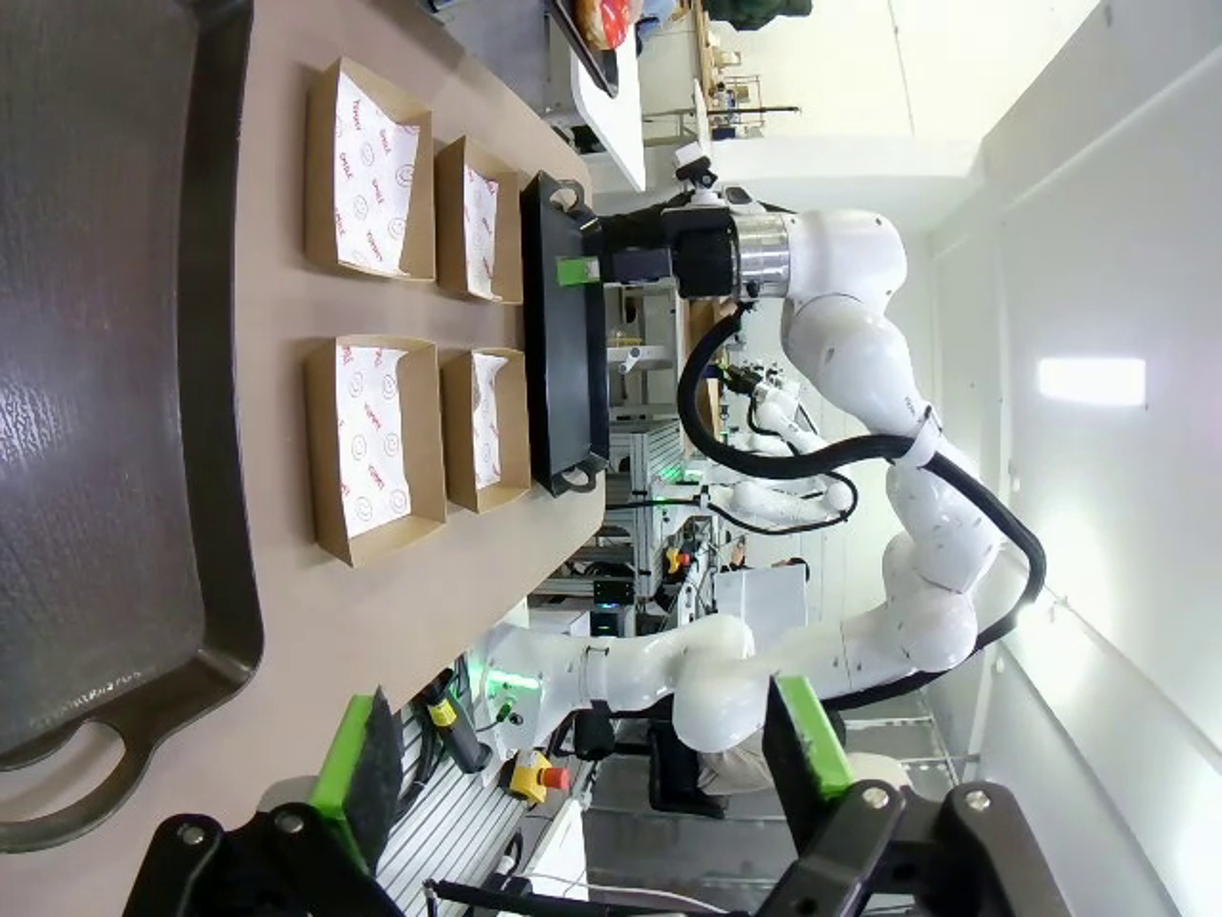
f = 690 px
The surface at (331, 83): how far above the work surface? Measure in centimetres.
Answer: About 1.9 cm.
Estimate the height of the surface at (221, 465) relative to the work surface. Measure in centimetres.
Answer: About 2.2 cm.
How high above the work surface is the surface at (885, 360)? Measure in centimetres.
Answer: About 39.2 cm.
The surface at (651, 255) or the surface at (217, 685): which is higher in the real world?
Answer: The surface at (651, 255).
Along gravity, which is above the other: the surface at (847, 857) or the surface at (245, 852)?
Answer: The surface at (847, 857).
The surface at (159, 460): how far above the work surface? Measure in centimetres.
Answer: About 0.0 cm.
